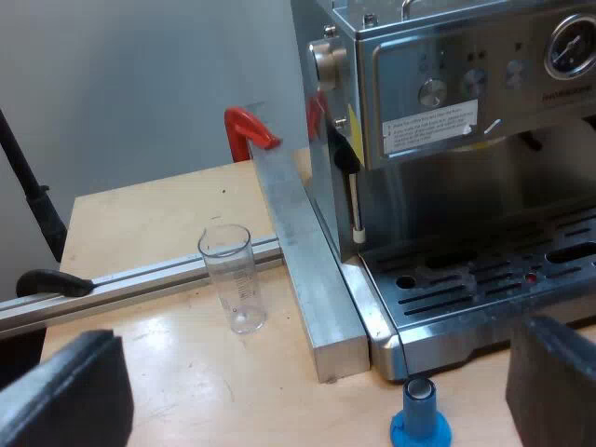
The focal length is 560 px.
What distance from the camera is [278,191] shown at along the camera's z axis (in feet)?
2.381

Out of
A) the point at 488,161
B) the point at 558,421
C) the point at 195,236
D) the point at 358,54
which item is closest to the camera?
the point at 558,421

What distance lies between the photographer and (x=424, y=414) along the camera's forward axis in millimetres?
446

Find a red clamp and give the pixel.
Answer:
[247, 128]

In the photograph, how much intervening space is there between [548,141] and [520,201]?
0.070 meters

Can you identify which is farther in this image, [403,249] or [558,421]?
[403,249]

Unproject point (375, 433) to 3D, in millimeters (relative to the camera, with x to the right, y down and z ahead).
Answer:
(61, 170, 494)

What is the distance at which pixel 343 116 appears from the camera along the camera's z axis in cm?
44.4

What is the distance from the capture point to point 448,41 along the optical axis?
365mm

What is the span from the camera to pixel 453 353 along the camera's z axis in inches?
20.23

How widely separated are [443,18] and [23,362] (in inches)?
22.77

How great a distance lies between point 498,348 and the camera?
1.792ft

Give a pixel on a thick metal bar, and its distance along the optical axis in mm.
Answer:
[303, 262], 608 mm

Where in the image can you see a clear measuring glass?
[228,277]

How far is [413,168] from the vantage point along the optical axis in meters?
0.551

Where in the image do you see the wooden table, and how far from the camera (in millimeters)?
(158, 209), 822 millimeters

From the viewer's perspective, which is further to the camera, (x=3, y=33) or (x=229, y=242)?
(x=3, y=33)

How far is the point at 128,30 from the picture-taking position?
1.190m

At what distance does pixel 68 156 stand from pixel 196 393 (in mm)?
925

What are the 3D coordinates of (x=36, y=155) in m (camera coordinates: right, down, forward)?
(-0.604, -0.184, 1.280)

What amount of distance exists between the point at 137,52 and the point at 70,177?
1.100 ft
